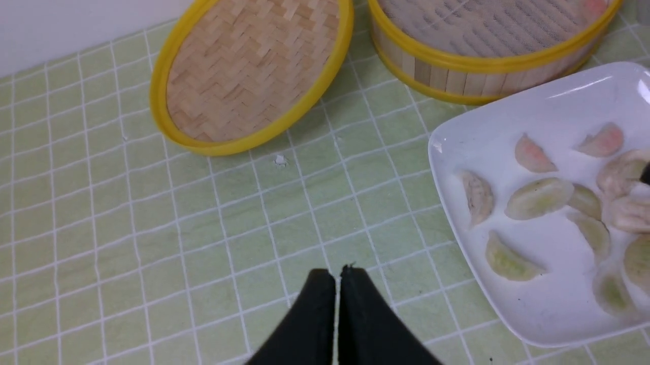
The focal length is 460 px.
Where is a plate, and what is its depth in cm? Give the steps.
Location: (532, 304)
Endpoints: (530, 89), (610, 334)
Size in the image = √((610 - 530)² + (334 - 89)²) = 258 px
True size ≈ 23.6 cm
Depth = focal length · true size / size in the image = 460 · 23.6 / 258 = 42.1 cm
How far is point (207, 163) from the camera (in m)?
0.52
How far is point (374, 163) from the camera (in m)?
0.48
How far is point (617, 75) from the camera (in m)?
0.45
